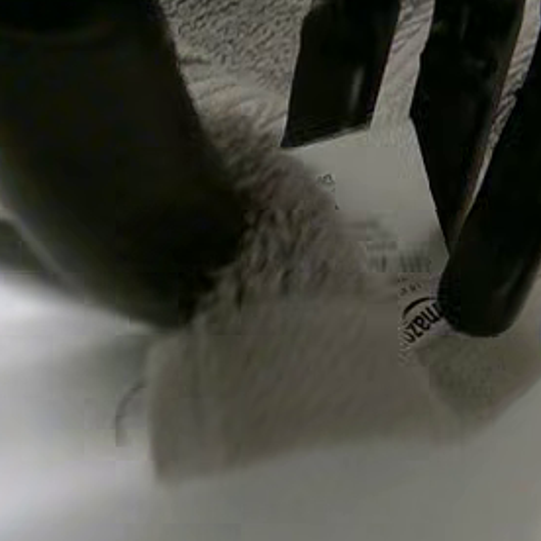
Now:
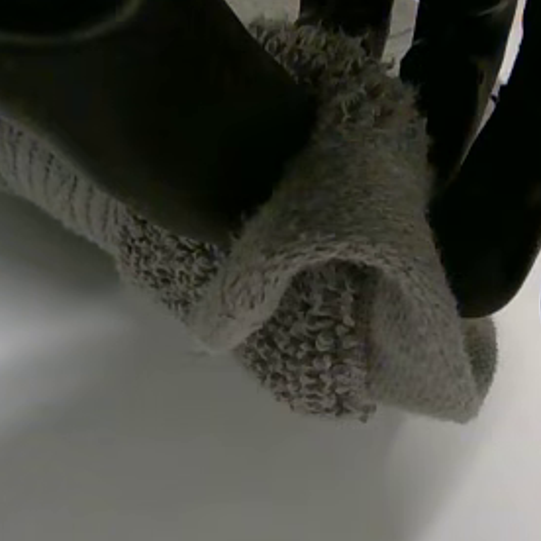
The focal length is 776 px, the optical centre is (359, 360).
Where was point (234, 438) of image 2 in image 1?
out of view
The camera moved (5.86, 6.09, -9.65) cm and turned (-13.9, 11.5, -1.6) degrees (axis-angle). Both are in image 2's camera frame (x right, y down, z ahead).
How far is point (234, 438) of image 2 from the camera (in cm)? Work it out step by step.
Match in image 1: out of view, so can't triangulate
Depth by eye ≈ 18.9 cm
